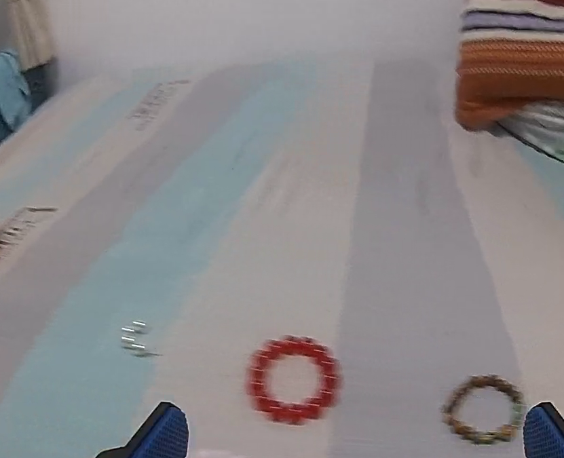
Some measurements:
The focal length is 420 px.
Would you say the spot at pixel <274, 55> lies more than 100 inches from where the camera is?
No.
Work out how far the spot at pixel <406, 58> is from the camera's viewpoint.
41.6 inches.
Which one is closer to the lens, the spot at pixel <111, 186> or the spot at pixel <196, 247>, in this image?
The spot at pixel <196, 247>.
